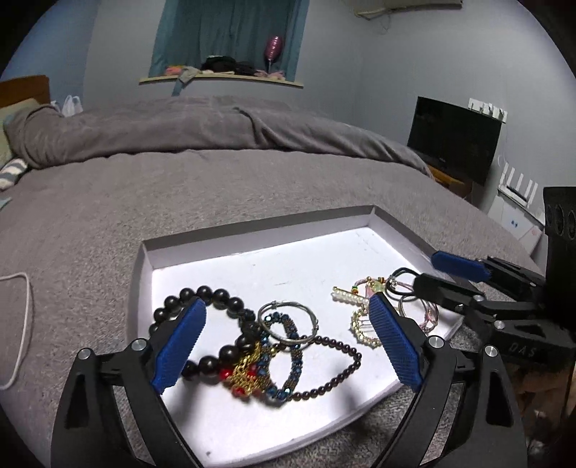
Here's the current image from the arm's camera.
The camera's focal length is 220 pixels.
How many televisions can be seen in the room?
There is one television.
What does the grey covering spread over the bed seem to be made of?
Woven fabric
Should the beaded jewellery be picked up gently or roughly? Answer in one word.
Gently
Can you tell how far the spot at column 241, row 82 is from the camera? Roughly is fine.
Estimated at 68 inches.
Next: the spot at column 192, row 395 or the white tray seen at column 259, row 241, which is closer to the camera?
The spot at column 192, row 395 is nearer.
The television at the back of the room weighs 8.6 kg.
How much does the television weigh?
The television weighs 8.6 kg.
